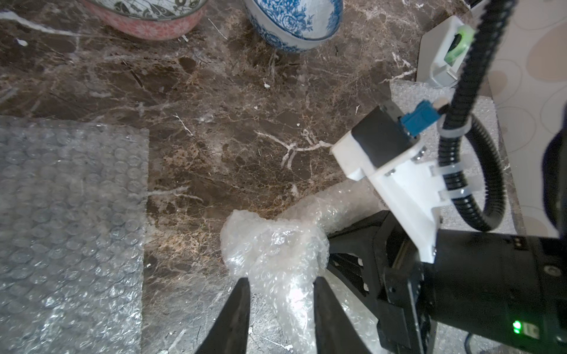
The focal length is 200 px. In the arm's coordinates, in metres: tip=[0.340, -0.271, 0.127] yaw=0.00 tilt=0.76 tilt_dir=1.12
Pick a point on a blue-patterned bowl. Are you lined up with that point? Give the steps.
Blue-patterned bowl: at (294, 24)
Going straight down, the gripper lands at: (237, 253)
Gap right in the picture ~ 0.058 m
Gap up in the picture ~ 0.255 m
Picture right, in the arm's axes = (cos(yaw), sin(yaw)) = (cos(0.00), sin(0.00)) = (1.000, 0.000)
Picture up, in the arm's axes = (-sin(yaw), cos(yaw)) = (0.000, 1.000)
Move = gap right * picture right + gap up * picture up = 0.058 * (1.000, 0.000) + 0.255 * (0.000, 1.000) = (0.058, 0.255) m
Target = tip + move = (0.340, -0.271) + (0.058, 0.255) = (0.398, -0.016) m
Distance to move = sqrt(0.058**2 + 0.255**2) = 0.262 m
Lined up (within 0.02 m)? 0.262 >= 0.02, so no
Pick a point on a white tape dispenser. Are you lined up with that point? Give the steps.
White tape dispenser: at (444, 55)
Going straight down, the gripper lands at: (237, 253)
Gap right in the picture ~ 0.321 m
Gap up in the picture ~ 0.279 m
Picture right, in the arm's axes = (cos(yaw), sin(yaw)) = (cos(0.00), sin(0.00)) = (1.000, 0.000)
Picture up, in the arm's axes = (-sin(yaw), cos(yaw)) = (0.000, 1.000)
Move = gap right * picture right + gap up * picture up = 0.321 * (1.000, 0.000) + 0.279 * (0.000, 1.000) = (0.321, 0.279) m
Target = tip + move = (0.340, -0.271) + (0.321, 0.279) = (0.661, 0.008) m
Distance to move = sqrt(0.321**2 + 0.279**2) = 0.425 m
Lined up (within 0.02 m)? 0.425 >= 0.02, so no
